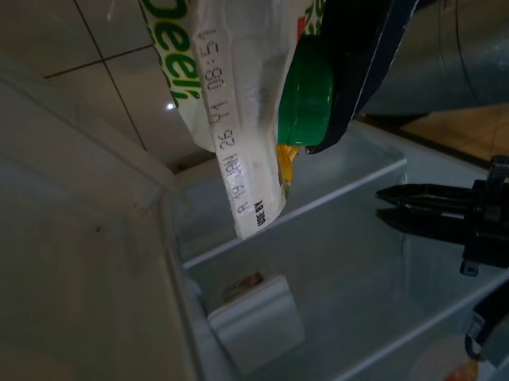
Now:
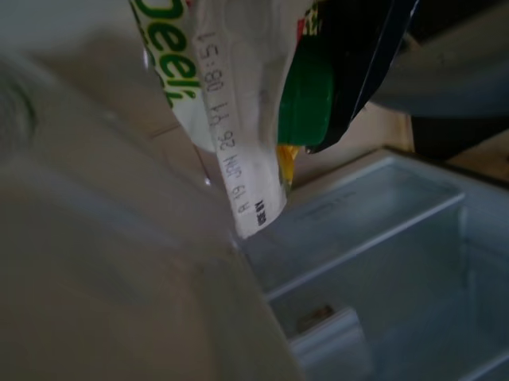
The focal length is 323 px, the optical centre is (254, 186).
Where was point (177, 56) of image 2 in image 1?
on the gripper
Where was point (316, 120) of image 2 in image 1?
on the gripper
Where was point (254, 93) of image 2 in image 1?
moved
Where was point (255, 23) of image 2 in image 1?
moved
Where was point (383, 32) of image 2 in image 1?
on the gripper
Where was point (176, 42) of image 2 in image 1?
on the gripper
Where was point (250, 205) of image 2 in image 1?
moved
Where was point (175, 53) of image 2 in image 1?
on the gripper
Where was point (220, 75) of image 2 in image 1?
moved
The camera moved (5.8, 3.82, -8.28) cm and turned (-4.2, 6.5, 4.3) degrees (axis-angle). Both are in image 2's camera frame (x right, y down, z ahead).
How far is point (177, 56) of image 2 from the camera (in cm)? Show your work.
In image 1: it moves with the camera, so can't triangulate
Depth by eye ≈ 7.0 cm
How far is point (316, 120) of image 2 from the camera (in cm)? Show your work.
In image 1: it moves with the camera, so can't triangulate
Depth by eye ≈ 7.5 cm
